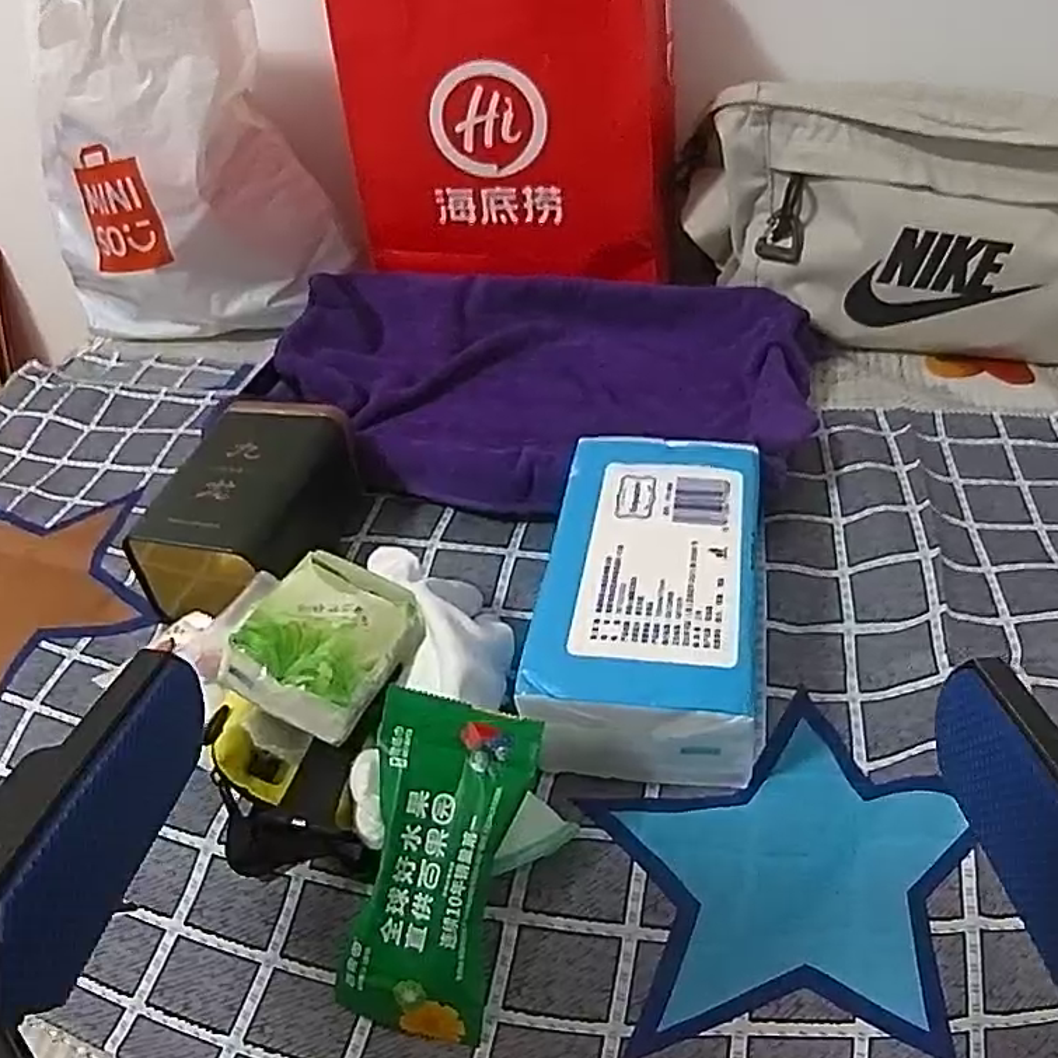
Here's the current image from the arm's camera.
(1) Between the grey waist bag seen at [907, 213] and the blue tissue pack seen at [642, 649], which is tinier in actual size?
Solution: The blue tissue pack.
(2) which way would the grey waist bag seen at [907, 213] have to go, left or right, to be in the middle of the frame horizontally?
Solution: Left.
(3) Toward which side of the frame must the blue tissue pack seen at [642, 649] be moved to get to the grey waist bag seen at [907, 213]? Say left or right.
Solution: Right.
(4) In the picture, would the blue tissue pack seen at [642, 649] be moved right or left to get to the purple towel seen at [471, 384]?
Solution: Left.
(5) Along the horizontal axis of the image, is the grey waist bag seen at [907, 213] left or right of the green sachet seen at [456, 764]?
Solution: Right.
